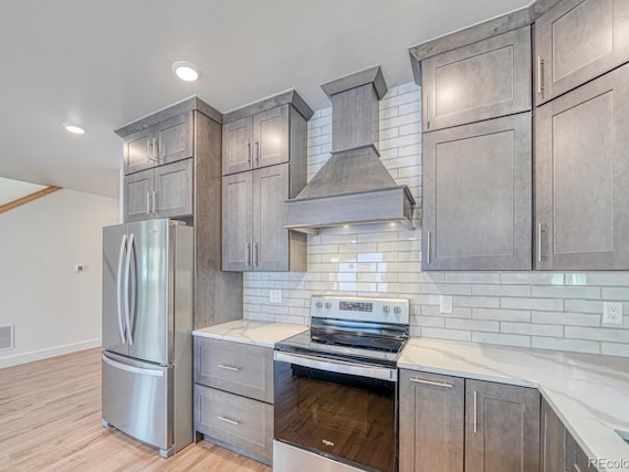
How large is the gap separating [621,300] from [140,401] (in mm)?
3108

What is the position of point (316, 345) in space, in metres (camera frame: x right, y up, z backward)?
(0.01, -0.68, -1.92)

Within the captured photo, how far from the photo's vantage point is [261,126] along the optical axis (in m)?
2.45

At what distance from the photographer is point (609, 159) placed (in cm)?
130

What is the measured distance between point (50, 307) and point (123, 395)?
3267mm

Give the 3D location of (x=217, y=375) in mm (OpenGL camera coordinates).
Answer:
(-718, -1024, -2246)

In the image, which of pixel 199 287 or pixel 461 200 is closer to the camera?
pixel 461 200

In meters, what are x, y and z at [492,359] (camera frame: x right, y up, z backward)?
(0.93, -0.65, -1.64)

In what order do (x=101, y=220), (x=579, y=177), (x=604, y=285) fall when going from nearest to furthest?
(x=579, y=177)
(x=604, y=285)
(x=101, y=220)

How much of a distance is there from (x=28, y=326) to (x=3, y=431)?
2.31 meters

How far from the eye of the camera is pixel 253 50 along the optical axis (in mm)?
1839

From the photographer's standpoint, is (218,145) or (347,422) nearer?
(347,422)

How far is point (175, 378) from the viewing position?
2216mm

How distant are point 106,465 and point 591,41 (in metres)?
3.63

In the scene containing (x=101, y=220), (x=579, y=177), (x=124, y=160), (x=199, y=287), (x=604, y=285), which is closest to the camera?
(x=579, y=177)

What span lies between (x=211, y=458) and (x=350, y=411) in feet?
3.98

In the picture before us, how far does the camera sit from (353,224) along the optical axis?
215cm

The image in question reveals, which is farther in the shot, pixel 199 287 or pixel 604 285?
pixel 199 287

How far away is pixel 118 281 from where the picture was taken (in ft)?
7.84

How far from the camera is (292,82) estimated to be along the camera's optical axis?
2187mm

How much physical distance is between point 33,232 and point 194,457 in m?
4.25

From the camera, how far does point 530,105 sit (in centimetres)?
160

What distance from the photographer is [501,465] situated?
4.60ft
